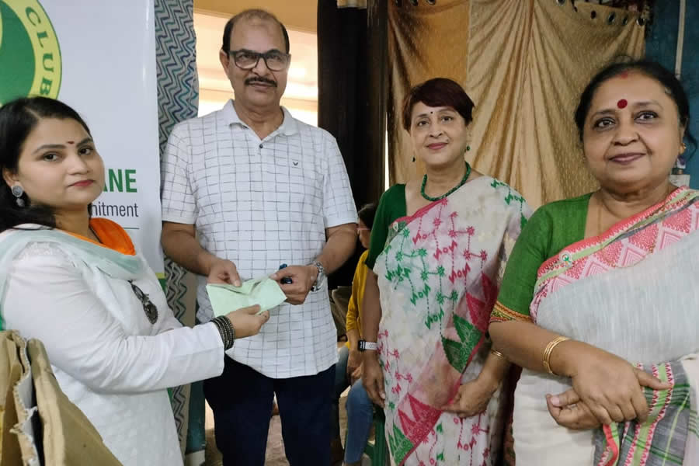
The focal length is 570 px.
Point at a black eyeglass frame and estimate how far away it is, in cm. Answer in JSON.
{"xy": [262, 57], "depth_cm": 125.3}
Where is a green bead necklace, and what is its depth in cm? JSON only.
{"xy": [450, 190], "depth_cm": 127.2}
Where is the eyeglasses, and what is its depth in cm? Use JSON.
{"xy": [255, 57], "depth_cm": 125.2}
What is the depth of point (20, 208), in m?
0.944
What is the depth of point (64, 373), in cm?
89.4
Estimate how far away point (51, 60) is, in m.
1.300
